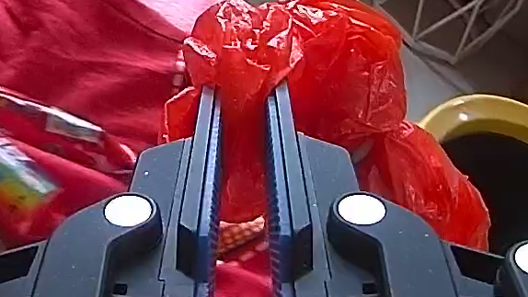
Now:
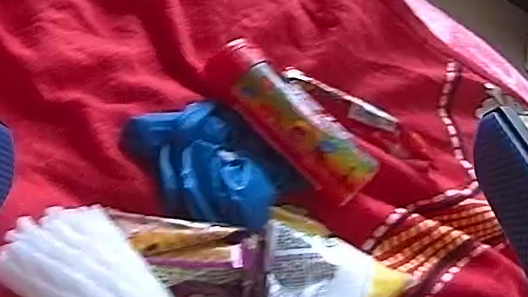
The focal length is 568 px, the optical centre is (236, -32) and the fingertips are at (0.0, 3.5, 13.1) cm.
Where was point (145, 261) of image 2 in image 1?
out of view
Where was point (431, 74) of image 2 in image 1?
[157, 66]
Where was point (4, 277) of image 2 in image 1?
out of view
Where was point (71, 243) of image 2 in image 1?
out of view
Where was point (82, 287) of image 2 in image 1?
out of view
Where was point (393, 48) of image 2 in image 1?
[111, 43]
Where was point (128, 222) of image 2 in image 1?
out of view
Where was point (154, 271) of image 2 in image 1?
out of view
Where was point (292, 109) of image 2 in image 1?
out of view
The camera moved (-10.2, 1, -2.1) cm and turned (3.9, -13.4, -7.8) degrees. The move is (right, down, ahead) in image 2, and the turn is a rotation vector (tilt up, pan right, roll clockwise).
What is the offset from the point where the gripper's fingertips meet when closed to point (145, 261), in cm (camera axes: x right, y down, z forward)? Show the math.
Match in image 1: out of view, so can't triangulate
Estimated depth ≈ 17.9 cm
Right of the camera ≈ -3.2 cm
Down from the camera ≈ 10.3 cm
From the fingertips = (right, down, depth) - fingertips = (-3.2, 10.3, 17.9) - (0.0, 3.5, 13.1) = (-3.2, 6.8, 4.8) cm
If I closed now, would that point be between the fingertips? no
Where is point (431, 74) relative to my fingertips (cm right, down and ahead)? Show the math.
Match in image 1: (157, 66)
Lens distortion: too large to triangulate
Estimated depth ≈ 33.6 cm
Right of the camera ≈ 12.2 cm
Down from the camera ≈ 6.6 cm
From the fingertips = (right, down, depth) - fingertips = (12.2, 6.6, 33.6) - (0.0, 3.5, 13.1) = (12.2, 3.1, 20.5) cm
If I closed now, would that point be between the fingertips? no
